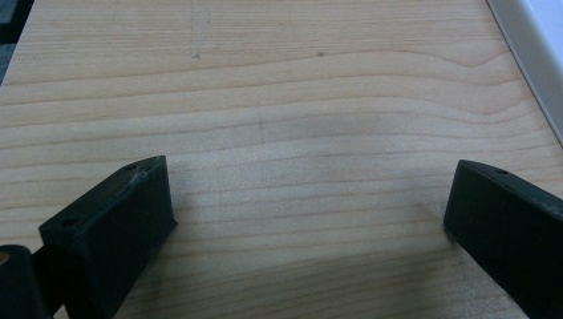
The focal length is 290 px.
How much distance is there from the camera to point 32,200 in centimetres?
10.1

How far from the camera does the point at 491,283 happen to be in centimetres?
9.0

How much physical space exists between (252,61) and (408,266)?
101mm

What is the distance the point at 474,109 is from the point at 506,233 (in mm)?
71

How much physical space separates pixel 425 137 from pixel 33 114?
15.7 cm

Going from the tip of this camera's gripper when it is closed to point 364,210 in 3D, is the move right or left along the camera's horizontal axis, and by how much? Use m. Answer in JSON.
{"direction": "right", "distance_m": 0.019}

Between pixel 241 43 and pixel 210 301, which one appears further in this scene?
pixel 241 43

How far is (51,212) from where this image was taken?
9.9 centimetres

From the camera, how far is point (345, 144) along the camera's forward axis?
0.111 m

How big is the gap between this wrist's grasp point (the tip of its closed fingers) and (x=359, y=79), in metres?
0.050

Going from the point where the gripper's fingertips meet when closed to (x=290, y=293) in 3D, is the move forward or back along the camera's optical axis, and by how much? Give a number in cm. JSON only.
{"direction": "back", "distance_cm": 2.4}

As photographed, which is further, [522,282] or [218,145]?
[218,145]

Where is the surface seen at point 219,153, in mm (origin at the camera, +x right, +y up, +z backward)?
(-23, 2, -109)

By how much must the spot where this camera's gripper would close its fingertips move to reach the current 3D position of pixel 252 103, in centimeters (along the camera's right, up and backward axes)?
(-2.1, 3.1, -0.5)

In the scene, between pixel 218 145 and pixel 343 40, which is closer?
pixel 218 145

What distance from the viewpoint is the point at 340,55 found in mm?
130

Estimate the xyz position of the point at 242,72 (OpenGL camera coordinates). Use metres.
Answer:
(-0.017, 0.038, -0.125)

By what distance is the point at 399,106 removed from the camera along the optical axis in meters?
0.118

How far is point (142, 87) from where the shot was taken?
0.122 m

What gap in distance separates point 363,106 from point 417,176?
0.113 feet

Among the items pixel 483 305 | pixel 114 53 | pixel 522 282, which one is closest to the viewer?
pixel 522 282

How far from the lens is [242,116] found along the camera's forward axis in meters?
0.116

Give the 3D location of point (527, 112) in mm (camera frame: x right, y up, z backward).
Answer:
(101, 20, -118)

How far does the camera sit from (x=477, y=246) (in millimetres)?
75

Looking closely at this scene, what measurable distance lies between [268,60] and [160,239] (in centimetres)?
8.6

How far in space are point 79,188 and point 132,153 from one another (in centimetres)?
2.1

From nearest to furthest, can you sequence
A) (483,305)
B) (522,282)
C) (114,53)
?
1. (522,282)
2. (483,305)
3. (114,53)
